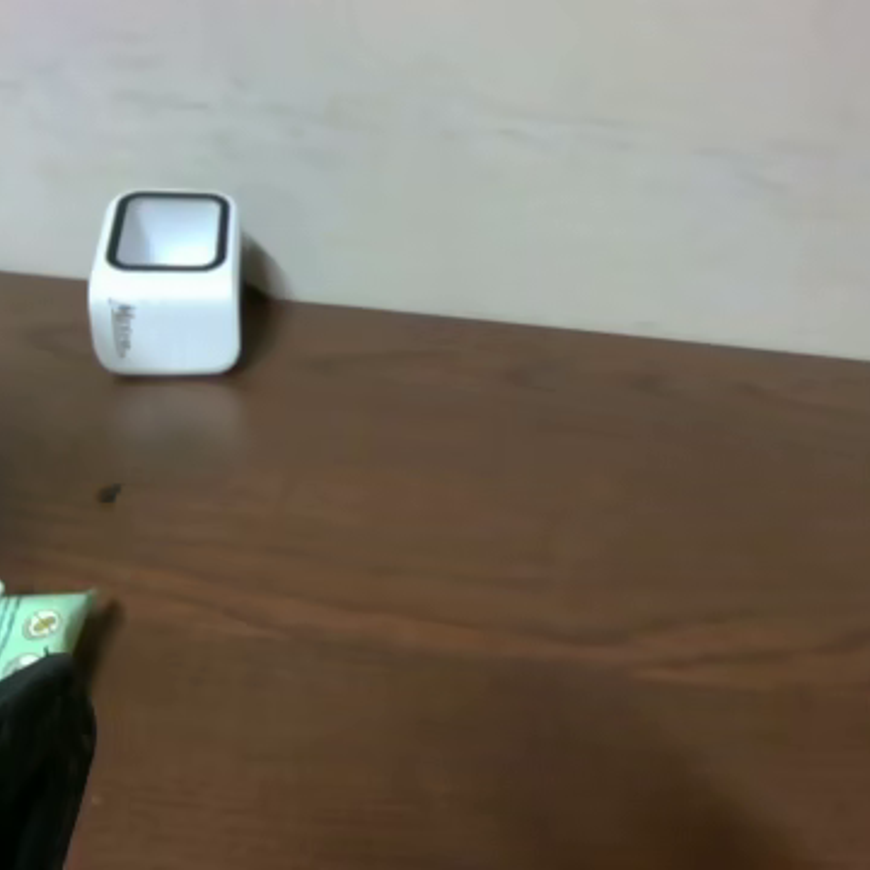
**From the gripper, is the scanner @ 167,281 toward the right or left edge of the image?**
left

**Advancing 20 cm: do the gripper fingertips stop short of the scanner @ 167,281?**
yes

